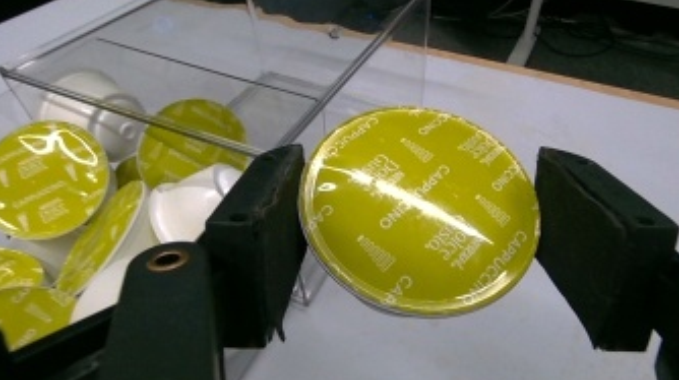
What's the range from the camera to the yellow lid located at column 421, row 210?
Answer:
I'd estimate 8.9 cm.
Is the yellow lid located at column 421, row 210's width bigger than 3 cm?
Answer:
yes
